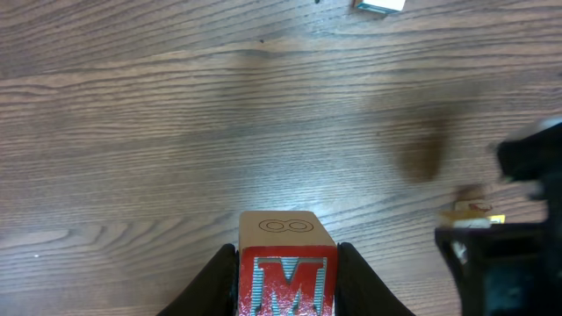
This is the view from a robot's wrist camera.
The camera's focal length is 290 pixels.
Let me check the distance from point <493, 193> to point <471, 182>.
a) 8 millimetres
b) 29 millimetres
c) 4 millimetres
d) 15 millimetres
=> b) 29 millimetres
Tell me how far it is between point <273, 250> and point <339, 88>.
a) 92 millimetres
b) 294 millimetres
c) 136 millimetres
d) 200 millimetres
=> d) 200 millimetres
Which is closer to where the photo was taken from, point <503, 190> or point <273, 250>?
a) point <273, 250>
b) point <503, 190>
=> a) point <273, 250>
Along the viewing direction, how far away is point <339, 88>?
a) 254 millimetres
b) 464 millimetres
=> a) 254 millimetres
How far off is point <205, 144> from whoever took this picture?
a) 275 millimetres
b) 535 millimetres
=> a) 275 millimetres
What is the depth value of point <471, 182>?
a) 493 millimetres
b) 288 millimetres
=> b) 288 millimetres
